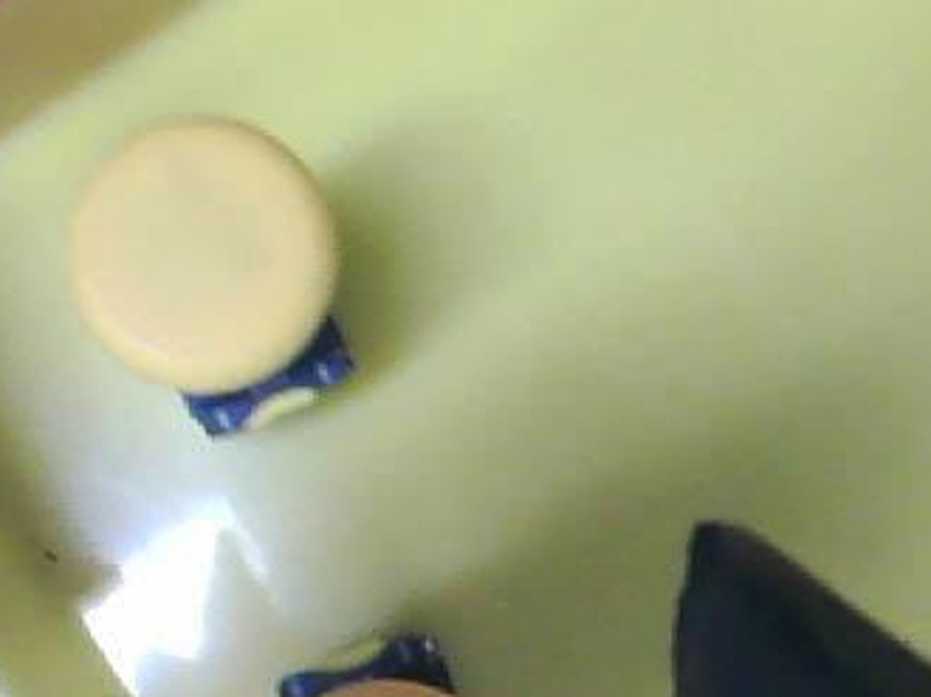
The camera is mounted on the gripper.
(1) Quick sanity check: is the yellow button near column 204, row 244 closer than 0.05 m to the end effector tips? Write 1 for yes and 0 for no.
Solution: 0
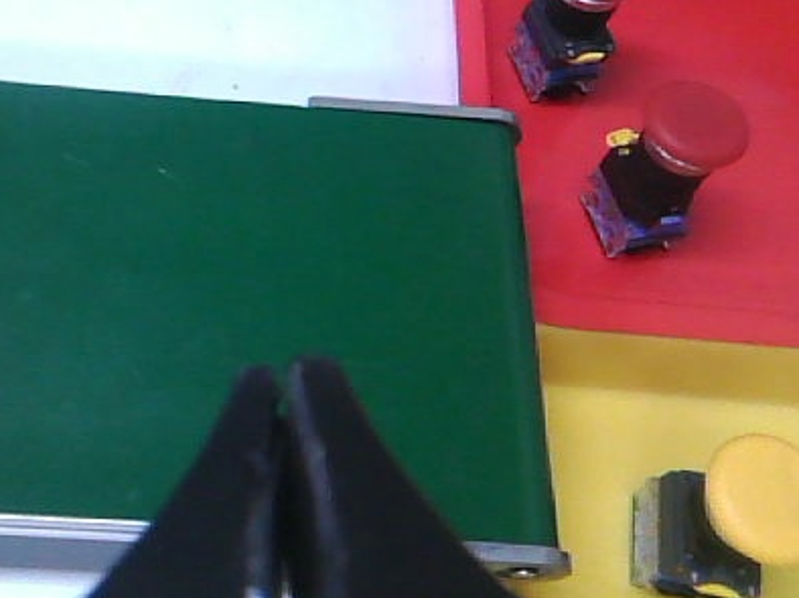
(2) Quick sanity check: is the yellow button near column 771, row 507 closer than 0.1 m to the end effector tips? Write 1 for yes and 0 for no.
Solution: 0
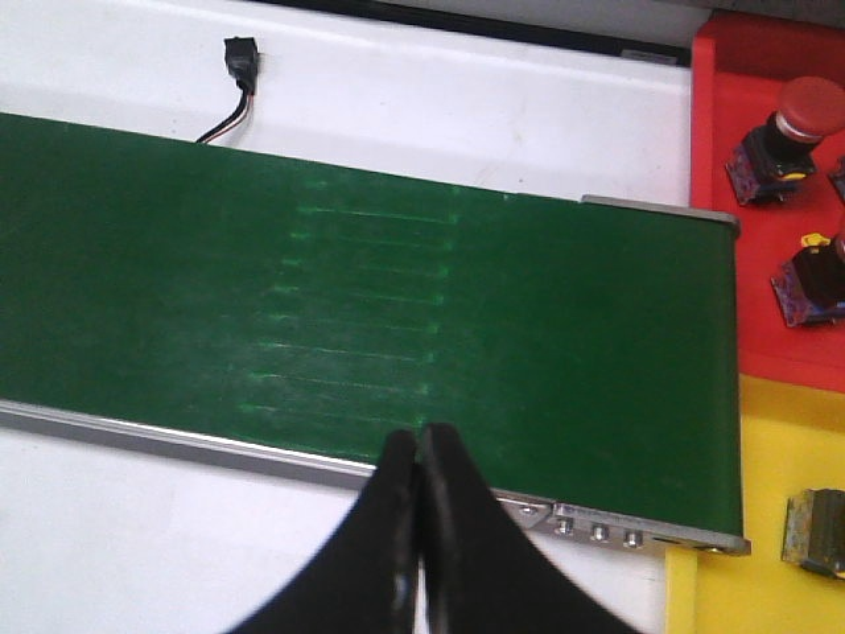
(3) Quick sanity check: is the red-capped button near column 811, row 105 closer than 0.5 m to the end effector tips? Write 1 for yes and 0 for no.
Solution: 1
